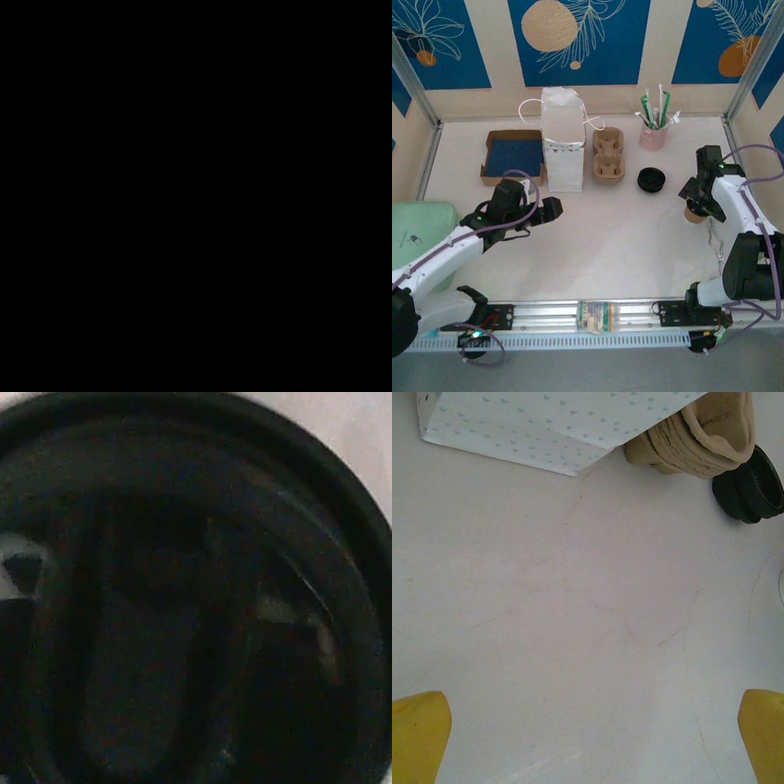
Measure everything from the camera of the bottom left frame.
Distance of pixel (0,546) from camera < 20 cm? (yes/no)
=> yes
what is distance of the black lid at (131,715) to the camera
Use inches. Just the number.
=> 3.8
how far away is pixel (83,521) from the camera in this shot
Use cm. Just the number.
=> 9.0
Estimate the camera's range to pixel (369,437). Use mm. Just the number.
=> 180
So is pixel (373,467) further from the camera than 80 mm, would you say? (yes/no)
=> yes
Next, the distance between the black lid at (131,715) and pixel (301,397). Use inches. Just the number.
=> 4.6
